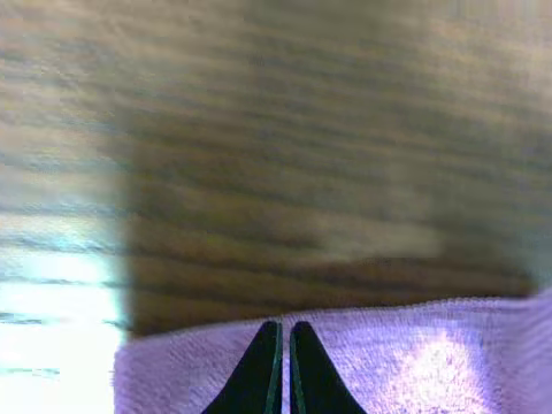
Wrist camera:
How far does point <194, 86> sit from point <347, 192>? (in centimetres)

5.6

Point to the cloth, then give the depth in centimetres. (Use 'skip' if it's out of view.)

<431, 357>, 12.8 centimetres

